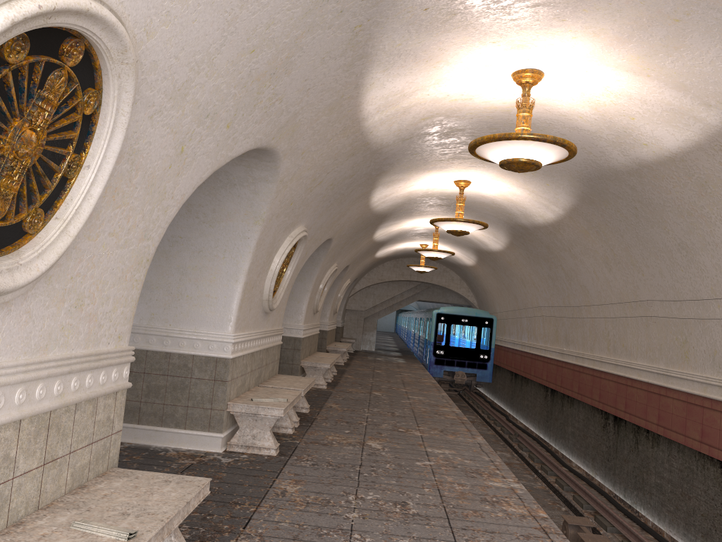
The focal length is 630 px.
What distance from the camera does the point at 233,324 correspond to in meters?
6.61

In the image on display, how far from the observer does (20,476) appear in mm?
2786

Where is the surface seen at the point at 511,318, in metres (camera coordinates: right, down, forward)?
(4.51, 1.43, 18.74)

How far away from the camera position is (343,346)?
64.0 ft

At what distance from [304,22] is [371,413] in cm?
735

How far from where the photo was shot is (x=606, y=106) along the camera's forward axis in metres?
6.33

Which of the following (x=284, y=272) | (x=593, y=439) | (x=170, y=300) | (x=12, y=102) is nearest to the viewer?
(x=12, y=102)

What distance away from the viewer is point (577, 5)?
467 centimetres

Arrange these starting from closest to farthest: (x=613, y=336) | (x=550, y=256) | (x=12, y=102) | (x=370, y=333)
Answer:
(x=12, y=102) < (x=613, y=336) < (x=550, y=256) < (x=370, y=333)

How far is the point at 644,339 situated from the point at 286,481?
633 cm

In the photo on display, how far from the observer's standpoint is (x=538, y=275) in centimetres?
1442

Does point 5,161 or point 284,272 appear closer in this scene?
point 5,161

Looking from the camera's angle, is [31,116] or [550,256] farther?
[550,256]

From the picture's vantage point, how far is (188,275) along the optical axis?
6605 millimetres

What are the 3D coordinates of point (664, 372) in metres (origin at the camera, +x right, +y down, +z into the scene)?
(4.25, 1.43, 8.75)

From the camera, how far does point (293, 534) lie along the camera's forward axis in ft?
14.3

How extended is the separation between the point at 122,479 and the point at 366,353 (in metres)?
21.4

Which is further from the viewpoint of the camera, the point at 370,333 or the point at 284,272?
the point at 370,333

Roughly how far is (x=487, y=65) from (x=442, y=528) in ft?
13.2

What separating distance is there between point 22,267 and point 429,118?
5.40 meters

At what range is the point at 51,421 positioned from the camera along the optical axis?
118 inches

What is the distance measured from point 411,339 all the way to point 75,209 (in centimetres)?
3100

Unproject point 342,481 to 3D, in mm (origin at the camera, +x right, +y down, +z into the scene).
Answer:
(-174, 1963, 5832)
